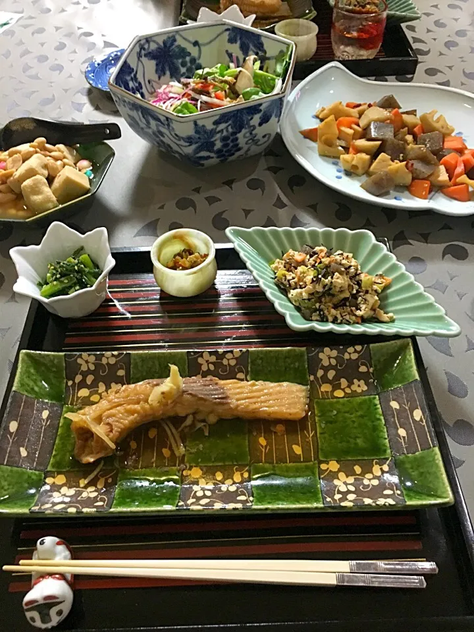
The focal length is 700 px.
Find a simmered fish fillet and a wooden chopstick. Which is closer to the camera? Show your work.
Simmered fish fillet: pixel (179, 403), depth ≈ 47.0 cm
Wooden chopstick: pixel (260, 565), depth ≈ 41.4 cm
Comparison: 41.4 < 47.0
Answer: wooden chopstick
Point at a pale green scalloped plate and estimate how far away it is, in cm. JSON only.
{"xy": [370, 260], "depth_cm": 55.1}
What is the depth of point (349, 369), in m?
0.499
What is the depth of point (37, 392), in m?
0.484
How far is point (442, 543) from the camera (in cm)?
43.0
